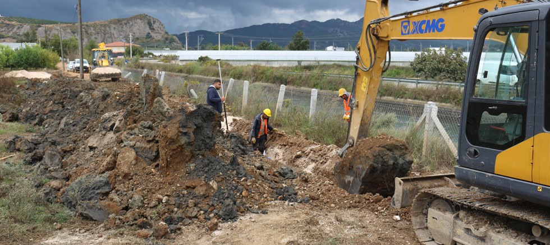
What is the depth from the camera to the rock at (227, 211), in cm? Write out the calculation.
Edge pixels: (227, 199), (227, 220)
True span across the view ≈ 30.5 cm
Span in the image = 220 - 199 = 21 px
Focal length ≈ 490 px
Depth = focal length × true span / span in the image = 490 × 30.5 / 21 = 711.7 cm
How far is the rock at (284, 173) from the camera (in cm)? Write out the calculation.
Edge pixels: (276, 169), (296, 175)
True span across the view ≈ 38.9 cm
Span in the image = √((296 - 276)² + (175 - 169)²) = 21 px
Depth = focal length × true span / span in the image = 490 × 38.9 / 21 = 907.7 cm
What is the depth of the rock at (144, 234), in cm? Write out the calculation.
Edge pixels: (135, 233), (152, 233)
True span across the view ≈ 21.9 cm
Span in the image = 152 - 135 = 17 px
Depth = focal length × true span / span in the image = 490 × 21.9 / 17 = 631.2 cm
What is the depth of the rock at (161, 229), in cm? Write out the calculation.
Edge pixels: (160, 222), (160, 239)
True span across the view ≈ 22.1 cm
Span in the image = 239 - 222 = 17 px
Depth = focal length × true span / span in the image = 490 × 22.1 / 17 = 637.0 cm
